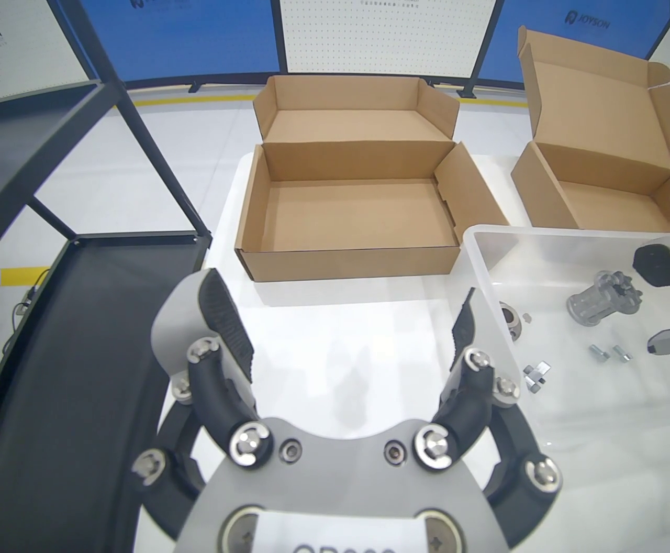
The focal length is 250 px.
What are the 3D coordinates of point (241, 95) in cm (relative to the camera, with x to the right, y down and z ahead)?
(-63.8, -129.2, 171.4)

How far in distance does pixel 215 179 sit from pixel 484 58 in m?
1.890

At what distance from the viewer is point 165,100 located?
1.653 m

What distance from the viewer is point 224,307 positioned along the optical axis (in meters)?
0.104

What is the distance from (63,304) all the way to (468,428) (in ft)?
2.285

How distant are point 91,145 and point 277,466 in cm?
215.2

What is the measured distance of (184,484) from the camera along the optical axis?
0.219 ft

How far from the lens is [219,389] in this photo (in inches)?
2.98

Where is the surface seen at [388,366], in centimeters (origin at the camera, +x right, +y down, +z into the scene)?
(6.3, 9.6, 27.4)

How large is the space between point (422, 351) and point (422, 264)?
103 millimetres

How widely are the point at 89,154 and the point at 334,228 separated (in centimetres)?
186.1

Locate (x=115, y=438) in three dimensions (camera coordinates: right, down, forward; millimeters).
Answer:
(-313, 232, 339)

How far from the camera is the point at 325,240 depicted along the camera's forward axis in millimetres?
361

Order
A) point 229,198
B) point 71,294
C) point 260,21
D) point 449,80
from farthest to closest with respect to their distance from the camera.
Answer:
1. point 449,80
2. point 260,21
3. point 71,294
4. point 229,198

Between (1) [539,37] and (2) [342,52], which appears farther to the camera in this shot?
(2) [342,52]

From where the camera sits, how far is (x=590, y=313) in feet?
0.947

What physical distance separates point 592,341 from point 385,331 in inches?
10.35

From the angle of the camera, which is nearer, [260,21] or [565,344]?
[565,344]

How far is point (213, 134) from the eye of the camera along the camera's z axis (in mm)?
1451

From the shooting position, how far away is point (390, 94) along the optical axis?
509 millimetres

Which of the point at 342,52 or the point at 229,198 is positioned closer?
the point at 229,198

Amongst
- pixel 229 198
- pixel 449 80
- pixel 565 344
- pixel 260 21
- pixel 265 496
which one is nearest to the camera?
pixel 265 496

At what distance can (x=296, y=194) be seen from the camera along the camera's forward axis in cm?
40.7
